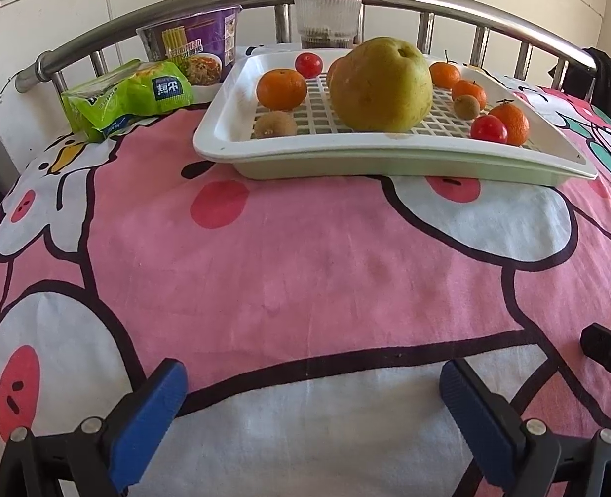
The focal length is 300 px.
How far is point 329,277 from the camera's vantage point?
139 millimetres

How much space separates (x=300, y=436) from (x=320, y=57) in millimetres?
339

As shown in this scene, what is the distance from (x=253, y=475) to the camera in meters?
0.082

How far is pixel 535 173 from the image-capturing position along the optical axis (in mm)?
175

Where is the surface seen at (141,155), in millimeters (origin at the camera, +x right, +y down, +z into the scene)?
(-135, -79, 217)

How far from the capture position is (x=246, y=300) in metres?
0.131

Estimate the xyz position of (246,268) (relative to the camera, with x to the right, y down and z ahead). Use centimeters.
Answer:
(-2.8, 0.9, 14.3)

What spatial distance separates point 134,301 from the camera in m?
0.131

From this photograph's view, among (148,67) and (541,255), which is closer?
(541,255)

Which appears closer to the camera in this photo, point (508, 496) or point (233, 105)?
point (508, 496)

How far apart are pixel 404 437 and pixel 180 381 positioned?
8.6 cm

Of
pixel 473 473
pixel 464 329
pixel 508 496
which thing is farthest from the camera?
pixel 464 329

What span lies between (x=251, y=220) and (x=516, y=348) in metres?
0.150

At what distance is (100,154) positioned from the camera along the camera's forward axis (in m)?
0.224

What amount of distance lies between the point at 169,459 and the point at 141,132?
0.259 metres

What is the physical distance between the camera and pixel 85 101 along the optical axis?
0.211 metres

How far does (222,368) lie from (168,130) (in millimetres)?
219

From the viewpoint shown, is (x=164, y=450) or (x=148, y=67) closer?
(x=164, y=450)

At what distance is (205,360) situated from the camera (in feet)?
0.368

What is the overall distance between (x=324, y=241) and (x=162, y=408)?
107mm

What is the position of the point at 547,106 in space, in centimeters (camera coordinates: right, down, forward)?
(41.2, -25.7, 35.6)

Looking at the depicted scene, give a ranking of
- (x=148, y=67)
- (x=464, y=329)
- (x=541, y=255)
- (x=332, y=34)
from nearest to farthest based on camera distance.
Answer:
1. (x=464, y=329)
2. (x=541, y=255)
3. (x=148, y=67)
4. (x=332, y=34)

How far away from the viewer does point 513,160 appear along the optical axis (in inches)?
5.99
